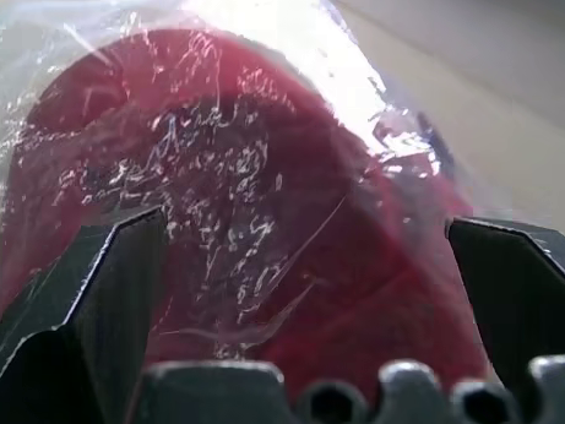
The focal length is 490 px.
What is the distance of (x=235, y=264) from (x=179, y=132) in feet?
0.192

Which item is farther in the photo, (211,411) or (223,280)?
(223,280)

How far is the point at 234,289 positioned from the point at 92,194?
0.066 metres

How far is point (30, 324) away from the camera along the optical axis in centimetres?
5.8

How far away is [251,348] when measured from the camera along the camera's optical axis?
114 mm

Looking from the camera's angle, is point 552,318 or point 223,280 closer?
point 552,318

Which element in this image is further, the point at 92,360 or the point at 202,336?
the point at 202,336

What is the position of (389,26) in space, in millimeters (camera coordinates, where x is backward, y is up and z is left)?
(-220, 85, -49)

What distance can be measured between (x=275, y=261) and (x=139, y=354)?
0.050 metres

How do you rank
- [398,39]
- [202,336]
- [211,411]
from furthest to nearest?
[398,39]
[202,336]
[211,411]

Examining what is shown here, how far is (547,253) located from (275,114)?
92 millimetres

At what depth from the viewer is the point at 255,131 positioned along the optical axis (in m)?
0.144

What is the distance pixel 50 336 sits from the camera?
2.24 inches

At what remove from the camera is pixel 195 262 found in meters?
0.129

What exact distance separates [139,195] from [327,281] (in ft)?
0.223

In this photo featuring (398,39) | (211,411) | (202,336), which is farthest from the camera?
(398,39)

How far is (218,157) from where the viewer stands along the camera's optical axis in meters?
0.147

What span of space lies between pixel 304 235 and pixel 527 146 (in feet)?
0.294

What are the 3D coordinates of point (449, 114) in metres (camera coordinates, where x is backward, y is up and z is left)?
(-0.174, 0.035, -0.060)

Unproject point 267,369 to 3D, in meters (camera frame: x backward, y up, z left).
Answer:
(-0.057, -0.019, 0.002)

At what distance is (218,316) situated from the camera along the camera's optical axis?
11.5cm

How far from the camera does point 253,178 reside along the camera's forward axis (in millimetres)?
135

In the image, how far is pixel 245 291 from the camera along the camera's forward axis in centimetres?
11.9
